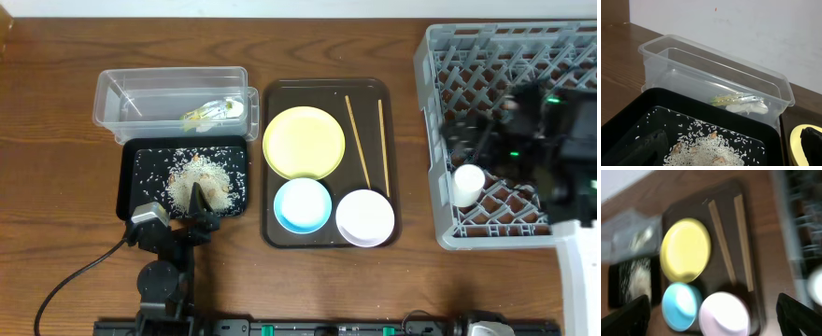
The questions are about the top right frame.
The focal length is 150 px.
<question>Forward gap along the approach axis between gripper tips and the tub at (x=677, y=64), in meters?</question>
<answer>0.184 meters</answer>
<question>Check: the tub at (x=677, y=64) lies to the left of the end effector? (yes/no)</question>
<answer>yes</answer>
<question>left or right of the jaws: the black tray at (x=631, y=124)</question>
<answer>left</answer>
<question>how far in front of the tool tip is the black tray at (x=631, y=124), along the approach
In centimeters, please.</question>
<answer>11.8 centimeters</answer>
